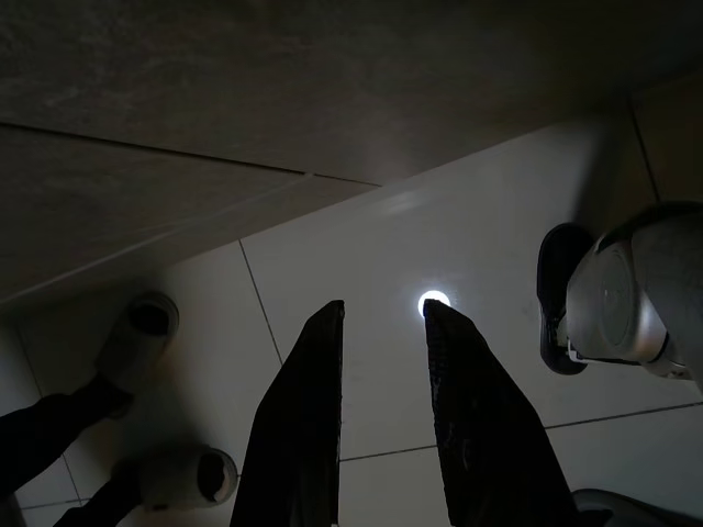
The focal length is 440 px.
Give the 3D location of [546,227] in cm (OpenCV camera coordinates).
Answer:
(26.2, -5.5, 57.9)

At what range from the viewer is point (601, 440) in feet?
1.983

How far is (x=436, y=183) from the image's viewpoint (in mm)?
604

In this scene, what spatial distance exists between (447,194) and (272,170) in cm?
35.8

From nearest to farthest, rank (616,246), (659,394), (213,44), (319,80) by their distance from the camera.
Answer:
(213,44) → (319,80) → (616,246) → (659,394)

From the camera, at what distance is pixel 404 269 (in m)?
0.639

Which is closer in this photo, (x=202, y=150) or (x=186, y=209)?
(x=202, y=150)

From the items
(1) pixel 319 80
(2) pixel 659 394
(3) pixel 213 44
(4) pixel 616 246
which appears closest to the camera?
(3) pixel 213 44

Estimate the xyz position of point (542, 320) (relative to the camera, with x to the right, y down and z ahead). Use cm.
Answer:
(26.5, 7.1, 60.1)

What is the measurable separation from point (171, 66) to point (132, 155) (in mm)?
71

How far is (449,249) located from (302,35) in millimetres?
518

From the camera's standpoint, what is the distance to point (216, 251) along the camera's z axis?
72.5 centimetres

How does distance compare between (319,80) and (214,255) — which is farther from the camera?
(214,255)

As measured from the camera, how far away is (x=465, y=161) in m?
0.587

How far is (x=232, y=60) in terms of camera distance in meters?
0.124

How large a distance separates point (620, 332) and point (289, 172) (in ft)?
0.809

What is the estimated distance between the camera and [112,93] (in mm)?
120

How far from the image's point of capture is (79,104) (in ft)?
0.393

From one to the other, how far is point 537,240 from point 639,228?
1.089 feet

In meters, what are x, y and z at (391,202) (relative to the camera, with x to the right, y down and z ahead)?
(0.058, -0.095, 0.625)

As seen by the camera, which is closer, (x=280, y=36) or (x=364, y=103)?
(x=280, y=36)

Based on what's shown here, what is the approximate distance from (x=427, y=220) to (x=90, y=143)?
510 mm

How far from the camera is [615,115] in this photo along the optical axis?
0.528 m
